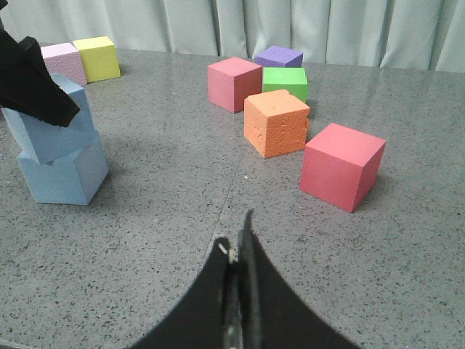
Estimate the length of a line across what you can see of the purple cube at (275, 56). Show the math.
Physical size ≈ 7.7 cm
Opposite edges: (256, 56), (302, 57)
Size in pixels = sqrt((302 - 256)^2 + (57 - 56)^2) = 46 px
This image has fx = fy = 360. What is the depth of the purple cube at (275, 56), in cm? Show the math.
Distance from the camera = focal length * physical size / size in pixels = 360 * 7.7 / 46 = 60.3 cm
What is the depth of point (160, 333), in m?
0.067
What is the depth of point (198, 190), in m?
0.403
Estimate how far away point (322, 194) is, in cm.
38.4
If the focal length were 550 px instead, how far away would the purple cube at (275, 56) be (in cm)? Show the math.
Distance from the camera = focal length * physical size / size in pixels = 550 * 7.7 / 46 = 92.1 cm
